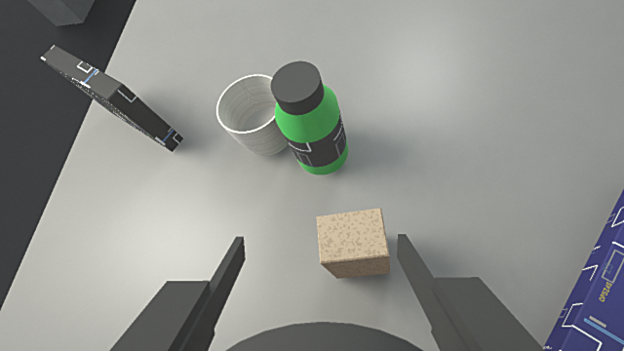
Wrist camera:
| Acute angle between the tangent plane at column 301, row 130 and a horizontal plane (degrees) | 65 |
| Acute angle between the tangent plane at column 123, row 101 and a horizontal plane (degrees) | 90 |
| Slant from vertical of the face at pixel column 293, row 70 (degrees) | 90 |
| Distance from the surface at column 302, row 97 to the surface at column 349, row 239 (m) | 0.083 |
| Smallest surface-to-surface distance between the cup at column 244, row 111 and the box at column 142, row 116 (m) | 0.057 |
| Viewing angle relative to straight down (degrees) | 27 |
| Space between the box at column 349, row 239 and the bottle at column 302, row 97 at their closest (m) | 0.054 |
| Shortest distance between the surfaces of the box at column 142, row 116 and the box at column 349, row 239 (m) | 0.173 |
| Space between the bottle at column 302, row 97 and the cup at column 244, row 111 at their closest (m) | 0.005 |
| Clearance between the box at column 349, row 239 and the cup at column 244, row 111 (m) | 0.086 |
